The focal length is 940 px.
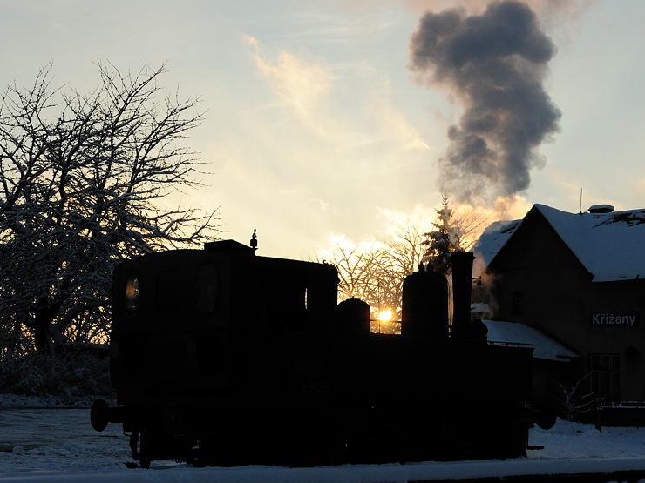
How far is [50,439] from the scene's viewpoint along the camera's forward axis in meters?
16.0

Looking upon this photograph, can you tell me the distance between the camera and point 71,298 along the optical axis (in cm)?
2732

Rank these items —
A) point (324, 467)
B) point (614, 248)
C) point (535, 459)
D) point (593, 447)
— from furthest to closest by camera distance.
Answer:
point (614, 248) → point (593, 447) → point (535, 459) → point (324, 467)

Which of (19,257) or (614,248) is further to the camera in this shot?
(614,248)

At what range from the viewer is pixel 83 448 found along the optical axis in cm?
1446

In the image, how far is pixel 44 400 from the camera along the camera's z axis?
2408 cm

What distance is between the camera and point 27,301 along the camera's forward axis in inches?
1074

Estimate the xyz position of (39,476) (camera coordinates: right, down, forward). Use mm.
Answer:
(-2489, 2071, 8315)

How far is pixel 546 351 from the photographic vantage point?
33.8 meters

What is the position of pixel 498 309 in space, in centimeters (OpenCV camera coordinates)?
(709, 274, 3776)

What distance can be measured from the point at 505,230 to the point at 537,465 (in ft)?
97.8

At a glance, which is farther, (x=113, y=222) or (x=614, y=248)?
(x=614, y=248)

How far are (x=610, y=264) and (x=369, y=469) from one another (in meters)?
26.5

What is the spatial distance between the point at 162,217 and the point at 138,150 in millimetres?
2383

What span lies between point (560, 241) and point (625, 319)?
397 cm

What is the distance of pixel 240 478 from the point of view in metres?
9.33

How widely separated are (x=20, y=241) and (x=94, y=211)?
8.12 feet

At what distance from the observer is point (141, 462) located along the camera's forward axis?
39.1ft

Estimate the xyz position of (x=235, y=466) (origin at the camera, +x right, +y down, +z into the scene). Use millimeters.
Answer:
(-1080, 2801, 11735)

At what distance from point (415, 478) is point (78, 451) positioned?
5.87 m

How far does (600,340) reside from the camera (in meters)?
34.7

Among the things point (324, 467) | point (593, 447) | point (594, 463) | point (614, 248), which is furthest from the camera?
point (614, 248)

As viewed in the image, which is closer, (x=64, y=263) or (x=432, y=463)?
(x=432, y=463)
